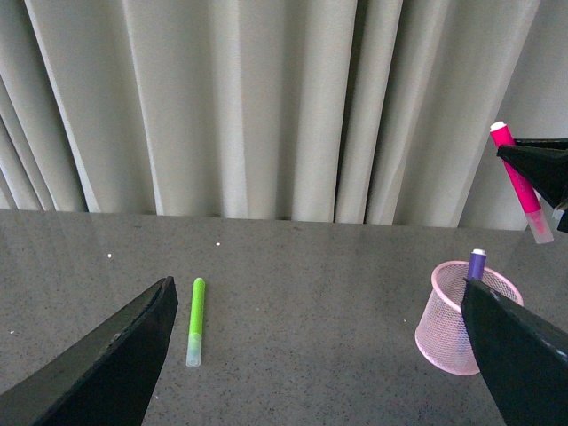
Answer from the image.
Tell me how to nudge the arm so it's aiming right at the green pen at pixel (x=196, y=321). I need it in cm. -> Needs 11.5 cm to the left and 25.6 cm down to point at the green pen at pixel (x=196, y=321).
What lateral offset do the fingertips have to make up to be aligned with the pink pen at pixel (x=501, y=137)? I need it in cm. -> 17.4 cm to the right.
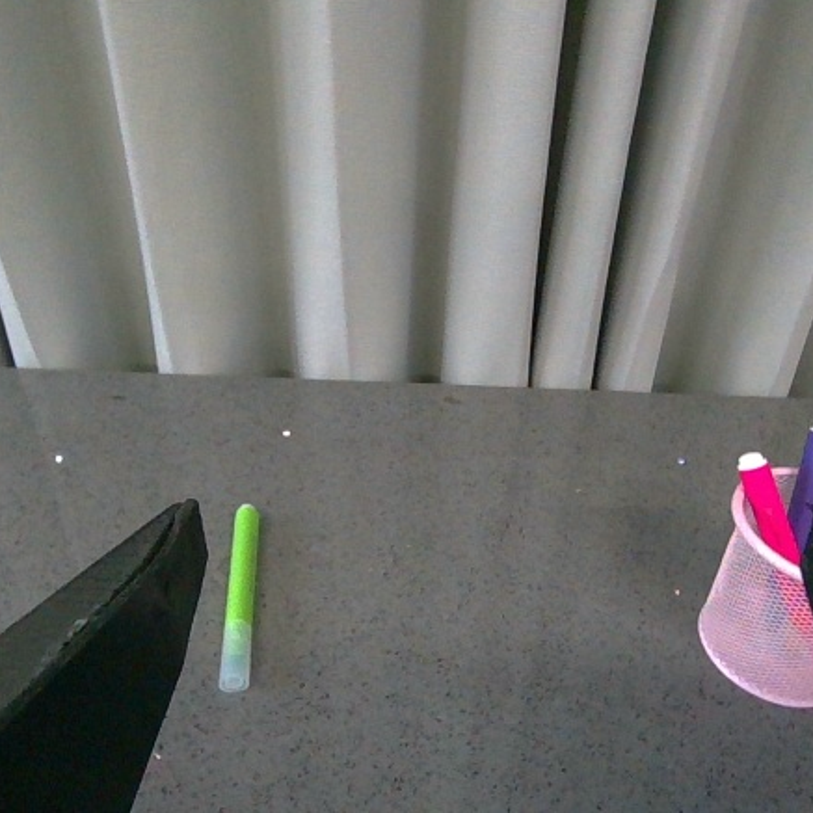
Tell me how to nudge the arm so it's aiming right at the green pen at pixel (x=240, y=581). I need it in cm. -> Needs 12.0 cm to the left and 25.6 cm down to point at the green pen at pixel (x=240, y=581).
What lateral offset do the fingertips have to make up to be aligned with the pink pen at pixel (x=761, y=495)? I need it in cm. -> 15.6 cm to the right.
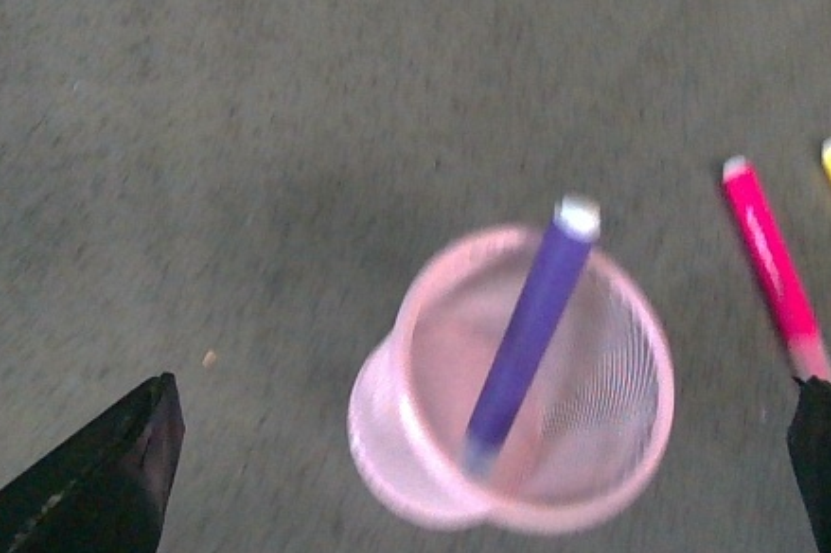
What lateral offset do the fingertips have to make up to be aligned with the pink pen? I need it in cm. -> 17.3 cm to the right.
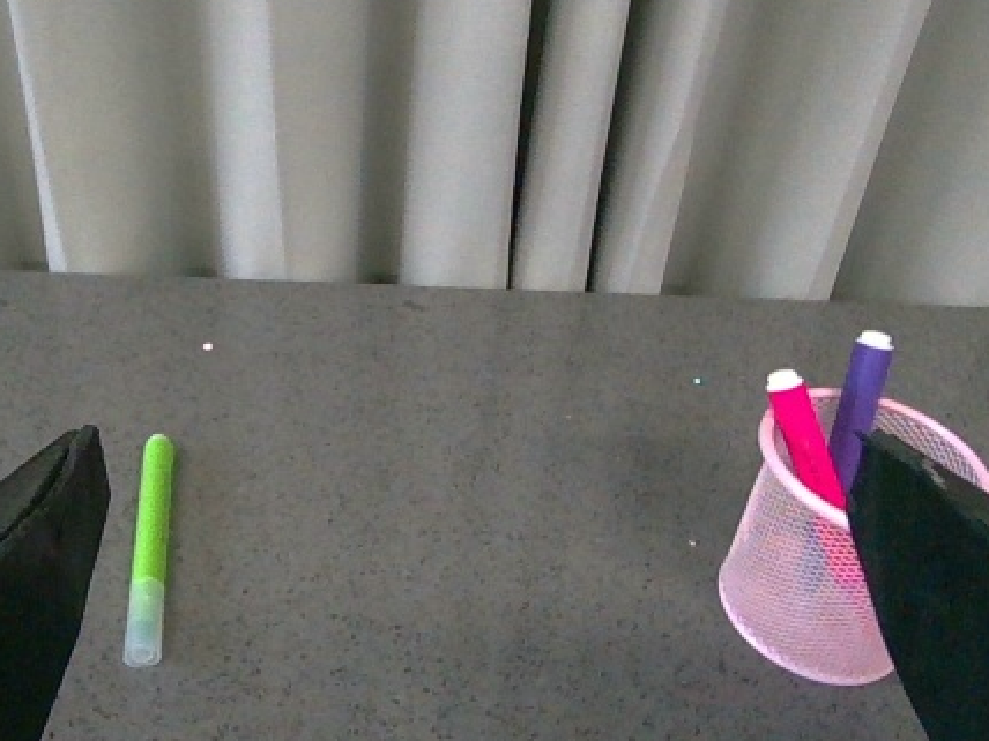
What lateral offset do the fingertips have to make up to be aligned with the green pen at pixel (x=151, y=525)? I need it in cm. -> 12.1 cm to the left.
